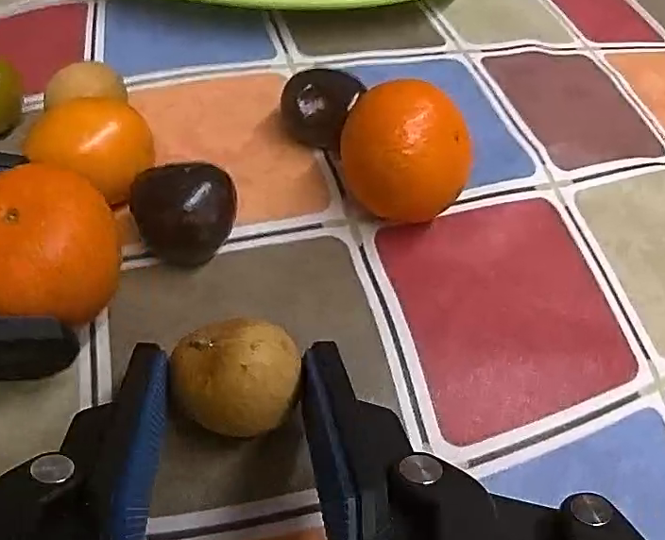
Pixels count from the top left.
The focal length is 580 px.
Does the spot at pixel x=336, y=167 sit beyond the 300 millimeters mark from the camera?
A. Yes
B. No

B.

Report the depth value at the spot at pixel x=46, y=334.
A. 105 millimeters
B. 187 millimeters

A.

How much distance separates the camera from the spot at pixel x=176, y=457?
A. 238 millimeters
B. 67 millimeters
C. 126 millimeters

C.

Find the depth of the spot at pixel x=166, y=126.
A. 98 millimeters
B. 52 millimeters
C. 28 millimeters
D. 185 millimeters

D.

